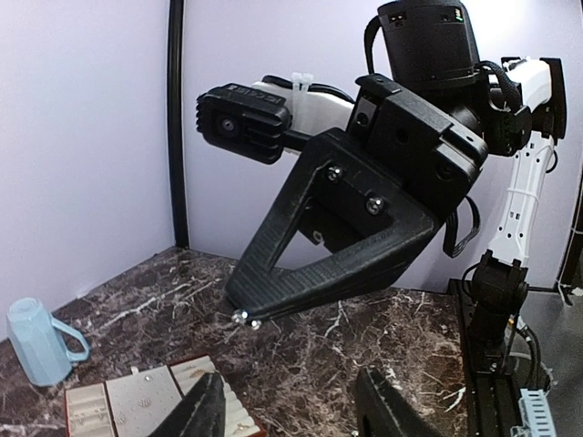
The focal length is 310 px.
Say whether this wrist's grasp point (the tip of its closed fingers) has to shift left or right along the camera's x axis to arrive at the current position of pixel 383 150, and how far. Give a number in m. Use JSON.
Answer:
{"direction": "right", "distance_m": 0.039}

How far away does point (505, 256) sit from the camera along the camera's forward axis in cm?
36.5

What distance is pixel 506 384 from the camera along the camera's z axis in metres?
0.321

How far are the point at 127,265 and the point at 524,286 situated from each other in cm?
81.4

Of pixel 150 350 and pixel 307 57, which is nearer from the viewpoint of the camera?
pixel 150 350

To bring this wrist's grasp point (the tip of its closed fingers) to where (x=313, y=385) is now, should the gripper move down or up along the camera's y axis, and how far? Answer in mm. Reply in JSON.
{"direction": "down", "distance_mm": 163}

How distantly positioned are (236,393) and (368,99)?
1.213 ft

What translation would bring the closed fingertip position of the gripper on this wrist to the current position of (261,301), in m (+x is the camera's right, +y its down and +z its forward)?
(-0.010, -0.028, 0.006)

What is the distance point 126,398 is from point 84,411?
0.188 feet

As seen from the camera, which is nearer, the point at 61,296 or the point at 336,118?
the point at 336,118

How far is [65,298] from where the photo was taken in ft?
1.750

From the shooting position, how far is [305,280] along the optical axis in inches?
4.03

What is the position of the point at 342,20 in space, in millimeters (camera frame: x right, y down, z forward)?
(126, -431, 574)

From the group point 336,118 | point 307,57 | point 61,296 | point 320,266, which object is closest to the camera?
point 320,266

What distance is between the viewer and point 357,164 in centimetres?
12.4

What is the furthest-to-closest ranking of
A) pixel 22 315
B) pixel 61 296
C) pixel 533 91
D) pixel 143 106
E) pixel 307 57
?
pixel 143 106, pixel 307 57, pixel 61 296, pixel 22 315, pixel 533 91

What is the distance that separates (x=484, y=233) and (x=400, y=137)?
24.60 inches

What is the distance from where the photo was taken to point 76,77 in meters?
0.496

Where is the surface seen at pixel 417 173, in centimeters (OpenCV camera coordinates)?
(5.2, -1.8, 11.3)

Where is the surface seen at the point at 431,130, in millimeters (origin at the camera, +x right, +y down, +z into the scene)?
(55, -33, 104)

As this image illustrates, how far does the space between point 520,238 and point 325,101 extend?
0.372m

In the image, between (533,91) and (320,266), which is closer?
(320,266)

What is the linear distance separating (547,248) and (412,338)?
0.423 meters

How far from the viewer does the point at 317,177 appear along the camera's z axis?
12.7 cm

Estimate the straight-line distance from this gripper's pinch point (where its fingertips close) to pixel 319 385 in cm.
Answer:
32.5

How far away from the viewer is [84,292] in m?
0.580

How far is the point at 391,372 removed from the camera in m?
0.383
